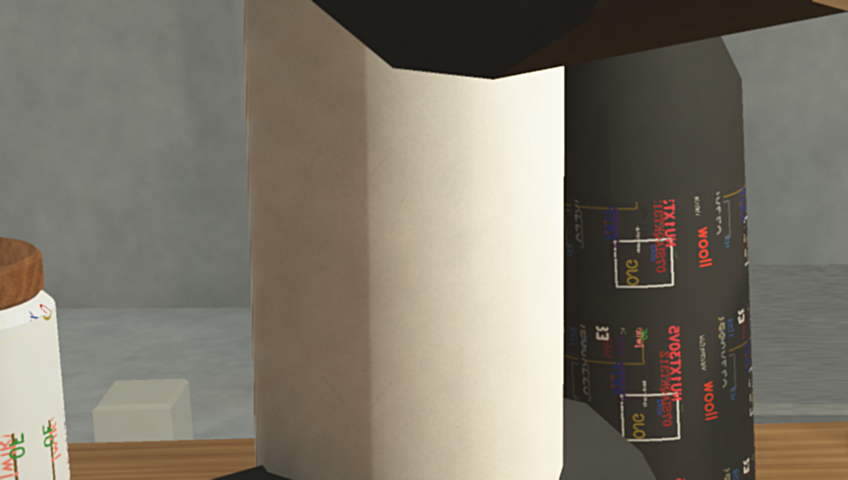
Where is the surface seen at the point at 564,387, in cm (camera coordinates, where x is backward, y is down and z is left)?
(-107.8, 5.4, -5.2)

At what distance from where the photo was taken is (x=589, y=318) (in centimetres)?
106.1

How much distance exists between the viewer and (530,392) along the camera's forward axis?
73.2cm

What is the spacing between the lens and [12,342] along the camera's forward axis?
1005 mm

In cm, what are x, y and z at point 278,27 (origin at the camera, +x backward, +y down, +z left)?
(-70.6, -5.1, 3.5)

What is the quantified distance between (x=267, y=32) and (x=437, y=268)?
0.231 ft

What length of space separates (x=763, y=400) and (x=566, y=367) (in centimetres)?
90.1

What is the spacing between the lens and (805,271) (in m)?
2.31

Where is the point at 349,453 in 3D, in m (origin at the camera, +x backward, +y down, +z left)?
(-0.723, 0.053, 0.018)

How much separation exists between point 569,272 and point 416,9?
63.3 centimetres

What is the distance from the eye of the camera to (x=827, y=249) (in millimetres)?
4095

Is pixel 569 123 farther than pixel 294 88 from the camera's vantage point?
Yes

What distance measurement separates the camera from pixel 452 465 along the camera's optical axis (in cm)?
72.2

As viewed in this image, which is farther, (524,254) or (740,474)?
(740,474)

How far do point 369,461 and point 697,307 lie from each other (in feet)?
1.16

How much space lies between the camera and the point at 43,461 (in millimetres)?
1022

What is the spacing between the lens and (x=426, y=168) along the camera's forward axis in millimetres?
701

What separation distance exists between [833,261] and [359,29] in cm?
369.7

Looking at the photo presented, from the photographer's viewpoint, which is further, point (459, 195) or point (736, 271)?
point (736, 271)

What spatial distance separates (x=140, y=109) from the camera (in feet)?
14.00

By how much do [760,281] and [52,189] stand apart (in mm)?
2192
